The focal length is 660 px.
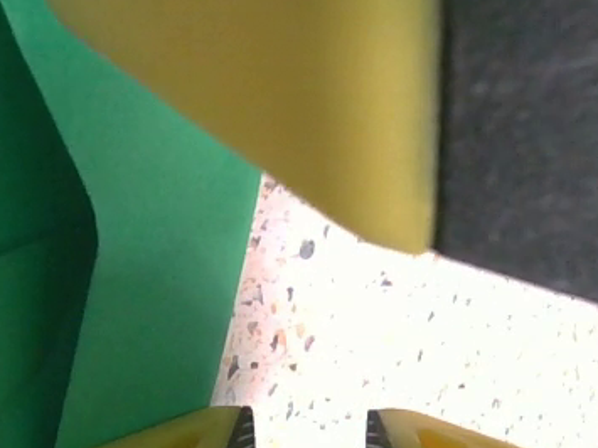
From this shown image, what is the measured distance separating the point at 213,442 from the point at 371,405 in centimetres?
5.7

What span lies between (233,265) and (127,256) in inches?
0.67

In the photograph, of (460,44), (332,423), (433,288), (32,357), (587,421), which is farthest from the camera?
(587,421)

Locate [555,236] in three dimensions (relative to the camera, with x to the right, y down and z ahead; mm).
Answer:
(14, 1, 35)

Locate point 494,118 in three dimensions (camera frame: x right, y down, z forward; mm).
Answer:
(10, -5, 32)

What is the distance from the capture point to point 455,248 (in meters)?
0.04

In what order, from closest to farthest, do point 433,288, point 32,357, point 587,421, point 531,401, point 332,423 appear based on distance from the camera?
point 32,357 < point 332,423 < point 433,288 < point 531,401 < point 587,421

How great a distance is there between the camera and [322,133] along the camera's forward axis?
3.3cm

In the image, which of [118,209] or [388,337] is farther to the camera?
[388,337]

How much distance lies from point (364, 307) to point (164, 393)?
0.05 m

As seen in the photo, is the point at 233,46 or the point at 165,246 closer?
the point at 233,46

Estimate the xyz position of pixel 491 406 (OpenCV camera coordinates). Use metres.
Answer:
(0.049, 0.046, 0.168)

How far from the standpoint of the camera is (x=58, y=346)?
7.6cm

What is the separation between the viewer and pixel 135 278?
7.8 cm

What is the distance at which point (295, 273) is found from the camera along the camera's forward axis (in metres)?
0.11

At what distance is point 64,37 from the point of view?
0.07 meters

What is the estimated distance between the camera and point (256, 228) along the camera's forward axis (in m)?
0.10

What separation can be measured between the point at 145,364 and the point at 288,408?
3.7 cm

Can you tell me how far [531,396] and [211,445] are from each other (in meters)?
0.14

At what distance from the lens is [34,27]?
2.65 inches

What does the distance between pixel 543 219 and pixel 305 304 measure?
79mm

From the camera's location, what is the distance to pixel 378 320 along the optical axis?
127mm

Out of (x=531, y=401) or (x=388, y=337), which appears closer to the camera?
(x=388, y=337)
